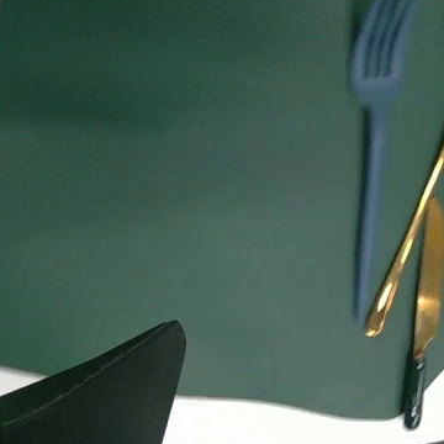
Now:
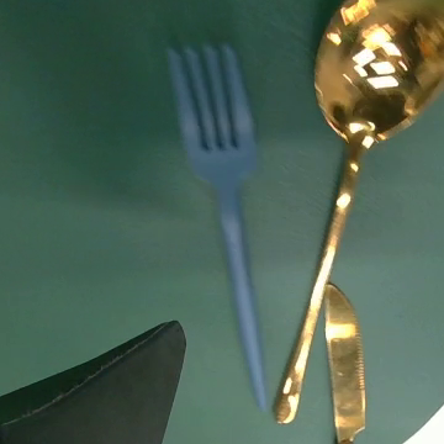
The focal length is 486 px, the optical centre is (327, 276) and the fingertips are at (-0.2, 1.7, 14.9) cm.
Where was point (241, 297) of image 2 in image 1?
[367, 210]
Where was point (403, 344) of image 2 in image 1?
out of view
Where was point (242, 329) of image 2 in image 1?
[360, 241]
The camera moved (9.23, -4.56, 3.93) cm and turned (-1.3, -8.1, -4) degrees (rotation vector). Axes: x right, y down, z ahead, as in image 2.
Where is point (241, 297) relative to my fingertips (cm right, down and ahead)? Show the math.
In image 1: (367, 210)
Lens distortion: small
Corrected for the turn = (367, 210) rotated by (1.3, 8.1, 4) degrees = (443, 203)
Shift in x = 443 - 241 = 202 px
Pixels from centre = 443 - 327 = 116 px
Depth = (focal length * move right - pixels from centre * move ahead) / shift = (486 * 9.23 - 116 * 3.93) / 202 = (4485.78 - 455.88) / 202 = 4029.9 / 202 = 19.9 cm
Right of the camera = (x - centre x) * depth / focal length = (241 - 327) * 19.9 / 486 = -3.5 cm
Down from the camera = (y - centre y) * depth / focal length = (297 - 276) * 19.9 / 486 = 0.9 cm
Offset = (right, down, depth) - fingertips = (-3.5, 0.9, 19.9) - (-0.2, 1.7, 14.9) = (-3.3, -0.8, 5.0) cm
Is that point where the fingertips would close? no
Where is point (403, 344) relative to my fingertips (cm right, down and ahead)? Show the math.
In image 1: out of view, so can't triangulate
Depth ≈ 23.4 cm
Right of the camera = (x - centre x) * depth / focal length = (403 - 327) * 23.4 / 486 = 3.7 cm
Down from the camera = (y - centre y) * depth / focal length = (344 - 276) * 23.4 / 486 = 3.3 cm
Offset = (right, down, depth) - fingertips = (3.7, 3.3, 23.4) - (-0.2, 1.7, 14.9) = (3.9, 1.6, 8.5) cm
Is that point where the fingertips would close? no
